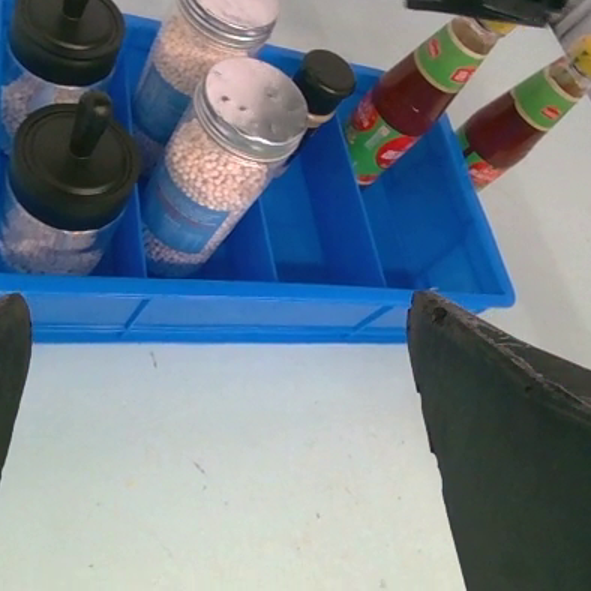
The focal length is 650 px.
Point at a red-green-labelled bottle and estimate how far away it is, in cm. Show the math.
Location: (401, 110)
Edge pixels: (397, 65), (444, 111)
Size in the image = sqrt((444 - 397)^2 + (111 - 65)^2) = 66 px
True size ≈ 4.6 cm
Distance from the camera = focal length * true size / size in the image = 650 * 4.6 / 66 = 45.3 cm
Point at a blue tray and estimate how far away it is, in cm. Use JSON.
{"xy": [321, 264], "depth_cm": 48.5}
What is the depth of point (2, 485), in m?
0.332
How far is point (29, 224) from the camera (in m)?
0.317
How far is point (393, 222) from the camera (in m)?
0.532
